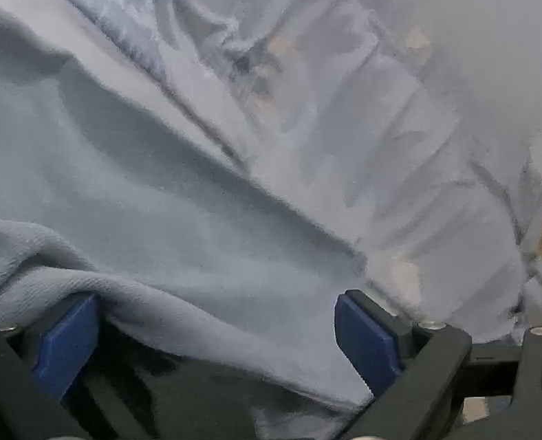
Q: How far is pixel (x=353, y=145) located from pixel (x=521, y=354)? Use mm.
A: 736 mm.
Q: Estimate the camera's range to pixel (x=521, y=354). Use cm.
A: 8.8 cm.
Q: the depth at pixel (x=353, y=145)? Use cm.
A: 80.6 cm.
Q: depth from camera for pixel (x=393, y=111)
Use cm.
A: 87.2 cm.
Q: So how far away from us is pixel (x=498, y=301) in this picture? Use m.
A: 1.007 m.
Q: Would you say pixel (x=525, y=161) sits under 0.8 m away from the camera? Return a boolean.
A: False
